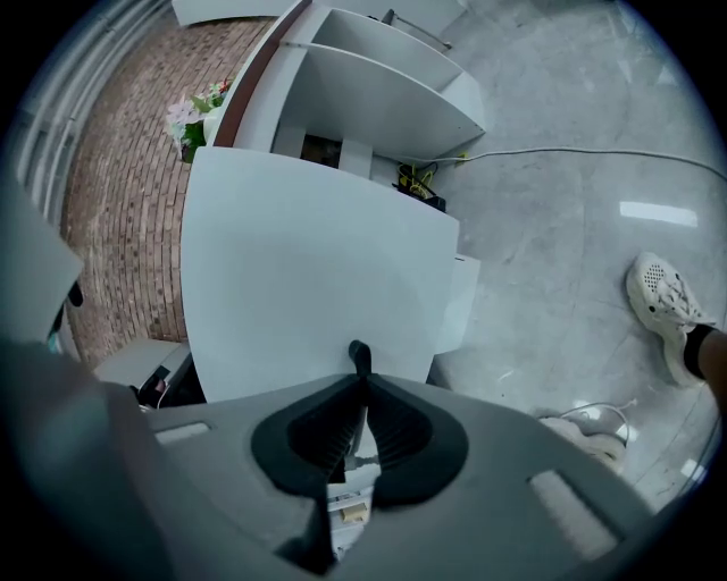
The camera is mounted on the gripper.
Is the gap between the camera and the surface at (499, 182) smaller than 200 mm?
No.
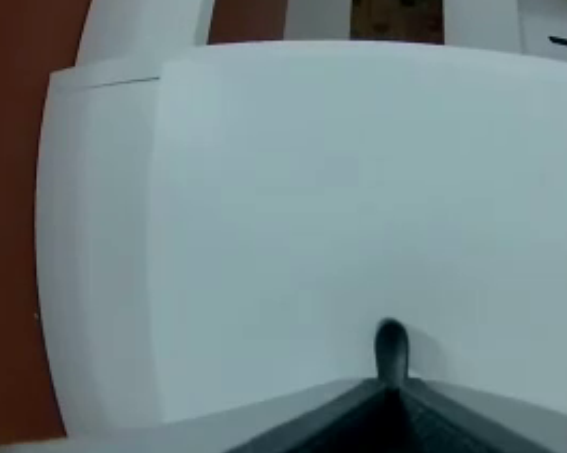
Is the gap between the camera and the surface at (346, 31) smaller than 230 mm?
No.
